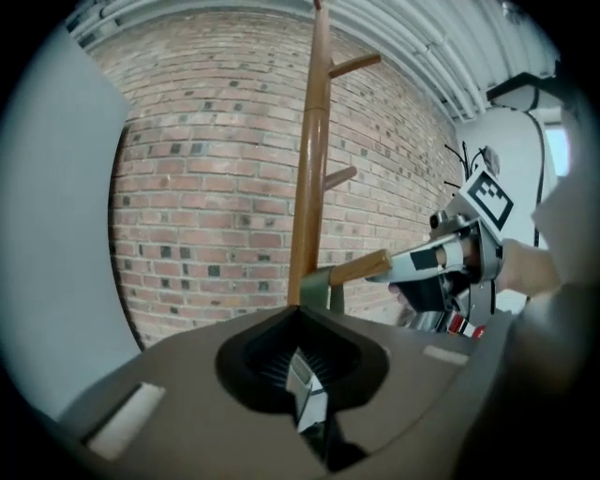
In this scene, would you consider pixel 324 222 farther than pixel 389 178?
No

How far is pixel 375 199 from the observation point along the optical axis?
593 millimetres

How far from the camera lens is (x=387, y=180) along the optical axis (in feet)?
1.973

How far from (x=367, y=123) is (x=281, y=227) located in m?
0.648

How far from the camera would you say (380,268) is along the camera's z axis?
0.309ft

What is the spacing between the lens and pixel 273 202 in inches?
18.40

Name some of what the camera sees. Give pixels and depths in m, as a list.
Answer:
- peg (361, 267): 0.105 m

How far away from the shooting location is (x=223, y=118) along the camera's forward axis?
0.365 meters

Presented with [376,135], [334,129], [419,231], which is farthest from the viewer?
[419,231]

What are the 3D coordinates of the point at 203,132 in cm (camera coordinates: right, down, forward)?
(-31.8, -36.1, 35.7)

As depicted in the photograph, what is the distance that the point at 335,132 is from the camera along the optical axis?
48.7cm

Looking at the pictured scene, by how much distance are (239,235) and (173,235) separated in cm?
23.0

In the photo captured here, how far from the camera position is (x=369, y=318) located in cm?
72.6

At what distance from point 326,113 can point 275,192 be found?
13.67 inches

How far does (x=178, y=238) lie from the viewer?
39.0 cm

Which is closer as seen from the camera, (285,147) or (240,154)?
(240,154)

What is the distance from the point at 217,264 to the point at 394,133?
105.8cm

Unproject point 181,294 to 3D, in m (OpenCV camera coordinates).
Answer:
(-0.430, 0.206, 0.414)
